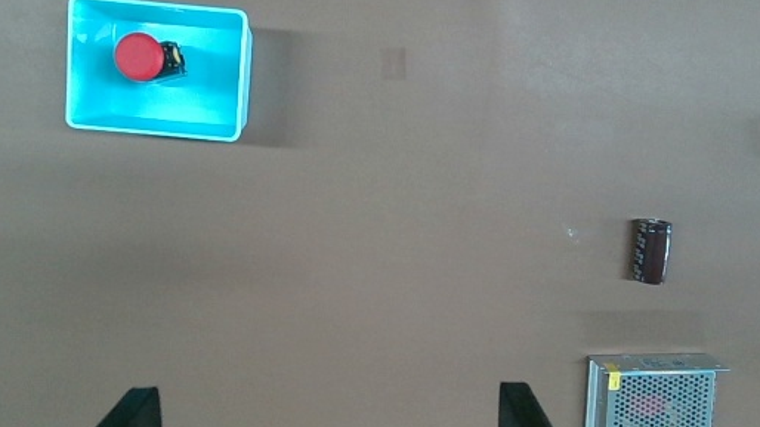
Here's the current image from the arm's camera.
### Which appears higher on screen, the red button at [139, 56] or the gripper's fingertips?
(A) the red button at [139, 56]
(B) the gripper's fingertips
A

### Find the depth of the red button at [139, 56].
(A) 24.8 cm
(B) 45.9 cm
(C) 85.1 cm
B

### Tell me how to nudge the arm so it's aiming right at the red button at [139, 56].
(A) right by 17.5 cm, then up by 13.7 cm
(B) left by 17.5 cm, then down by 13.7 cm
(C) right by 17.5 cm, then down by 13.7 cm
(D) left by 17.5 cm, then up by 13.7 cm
D

